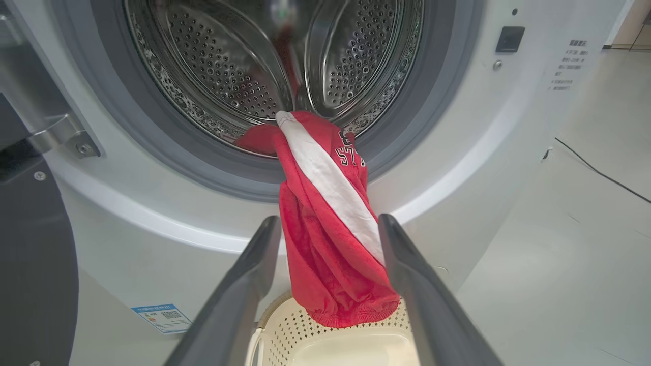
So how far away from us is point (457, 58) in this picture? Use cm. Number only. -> 20.2
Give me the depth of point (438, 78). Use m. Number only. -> 0.213
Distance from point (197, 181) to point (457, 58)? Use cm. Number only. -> 27.4
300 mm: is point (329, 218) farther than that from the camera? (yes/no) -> no
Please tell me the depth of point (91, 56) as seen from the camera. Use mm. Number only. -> 180
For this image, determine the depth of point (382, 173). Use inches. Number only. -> 11.1
